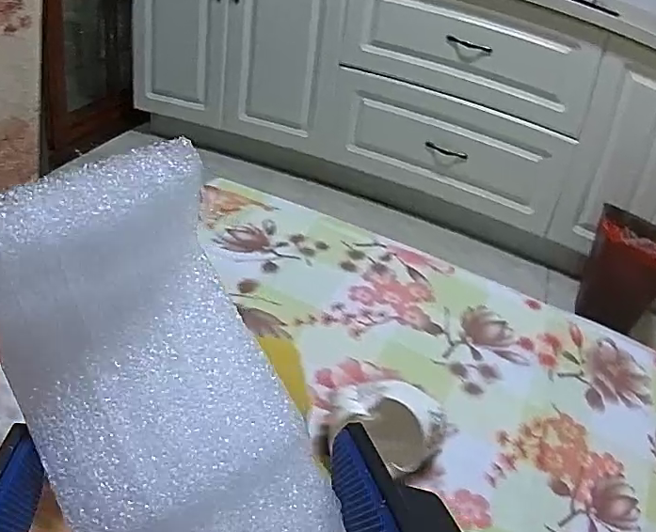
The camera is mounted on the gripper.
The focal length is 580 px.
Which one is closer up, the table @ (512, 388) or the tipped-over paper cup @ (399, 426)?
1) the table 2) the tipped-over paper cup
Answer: 2
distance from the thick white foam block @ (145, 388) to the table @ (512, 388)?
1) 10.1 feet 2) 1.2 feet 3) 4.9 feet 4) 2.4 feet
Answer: 2
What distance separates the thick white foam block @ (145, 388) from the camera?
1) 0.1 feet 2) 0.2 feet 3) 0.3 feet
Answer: 3
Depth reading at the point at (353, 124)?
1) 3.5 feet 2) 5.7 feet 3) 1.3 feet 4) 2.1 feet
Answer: 2
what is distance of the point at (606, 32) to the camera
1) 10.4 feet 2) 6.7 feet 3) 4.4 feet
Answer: 3
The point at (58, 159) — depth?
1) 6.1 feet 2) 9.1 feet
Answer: 1
